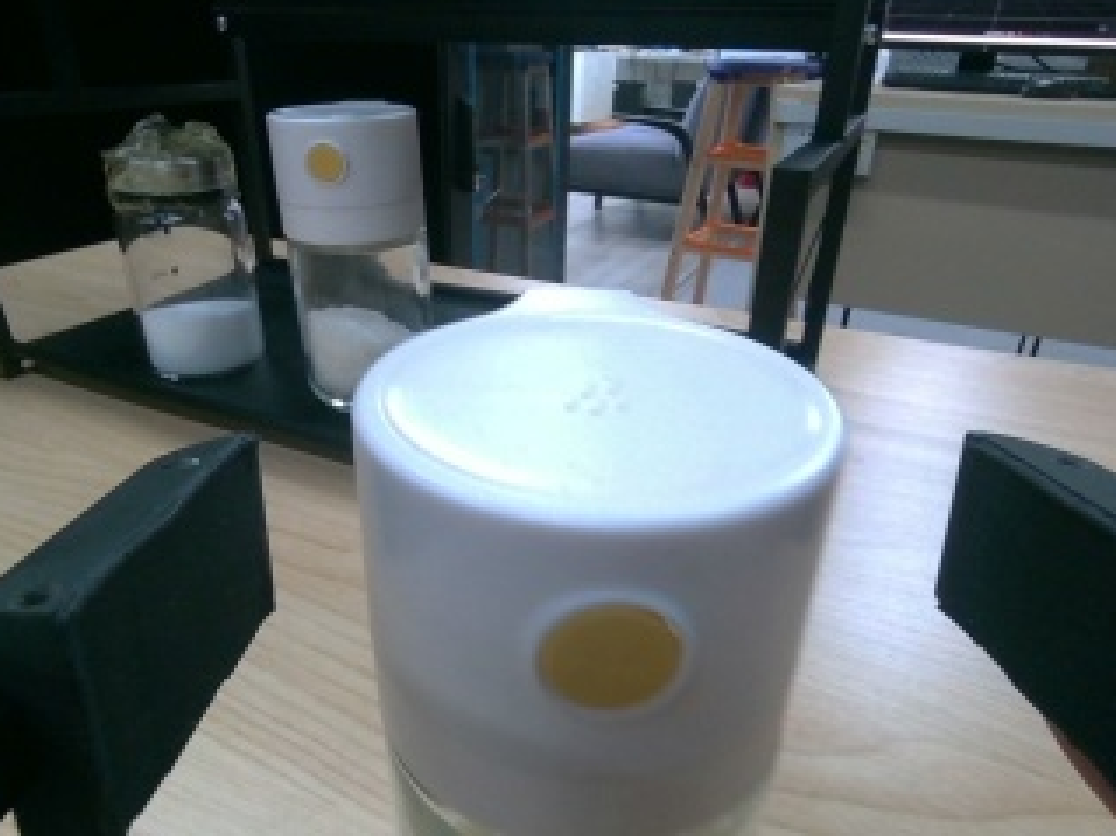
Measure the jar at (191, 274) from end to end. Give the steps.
Real span ≈ 12.0 cm
Endpoints: (158, 118), (212, 371)
Span in the image = √((212 - 158)² + (371 - 118)²) = 259 px
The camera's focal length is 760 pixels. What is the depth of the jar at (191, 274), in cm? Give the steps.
Distance = focal length · real span / span in the image = 760 · 12.0 / 259 = 35.2 cm
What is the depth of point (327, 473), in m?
0.321
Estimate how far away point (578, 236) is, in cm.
341.7
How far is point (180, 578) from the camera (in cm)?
7.5
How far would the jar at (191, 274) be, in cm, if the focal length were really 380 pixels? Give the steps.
Distance = focal length · real span / span in the image = 380 · 12.0 / 259 = 17.6 cm
